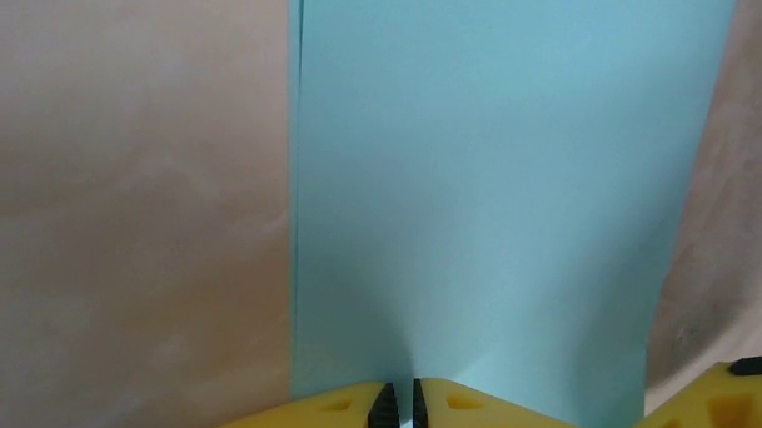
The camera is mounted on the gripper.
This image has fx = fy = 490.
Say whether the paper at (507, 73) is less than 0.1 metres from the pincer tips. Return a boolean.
true
